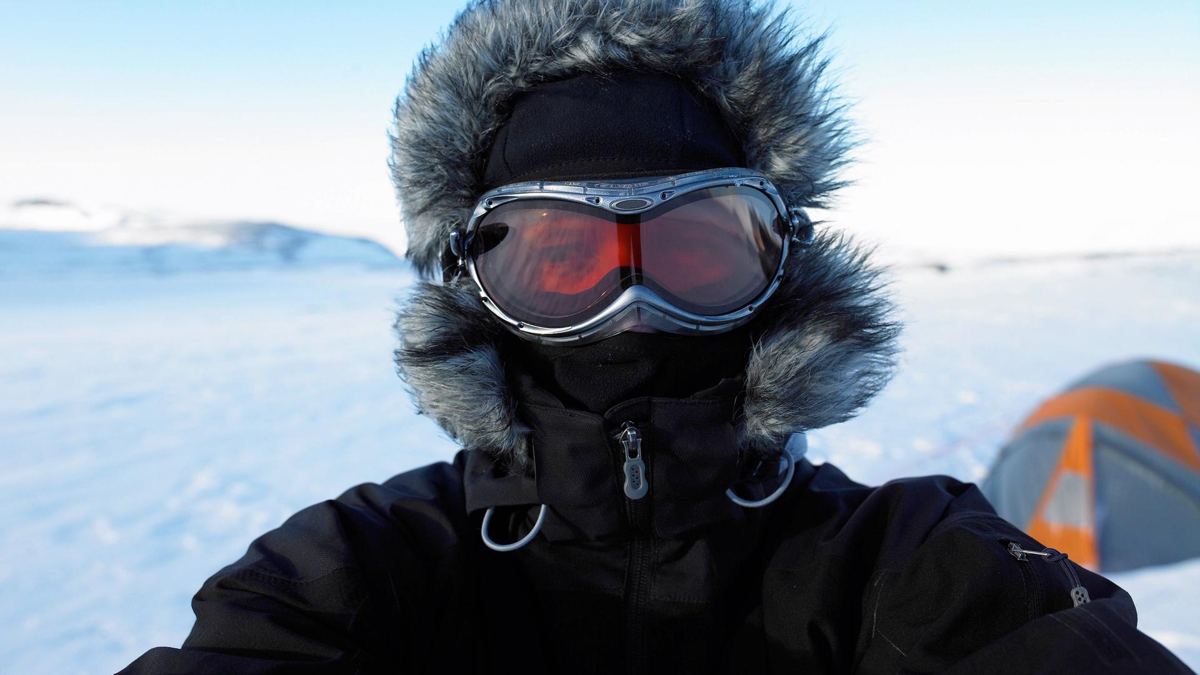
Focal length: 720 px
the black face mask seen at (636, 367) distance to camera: 16.3 in
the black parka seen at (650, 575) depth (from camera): 16.0 in
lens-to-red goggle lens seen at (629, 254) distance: 16.3 in
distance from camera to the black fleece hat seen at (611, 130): 16.1 in
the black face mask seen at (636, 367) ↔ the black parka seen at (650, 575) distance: 4.6 in
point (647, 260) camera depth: 16.3 in
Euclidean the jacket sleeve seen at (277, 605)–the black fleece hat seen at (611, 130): 11.8 in
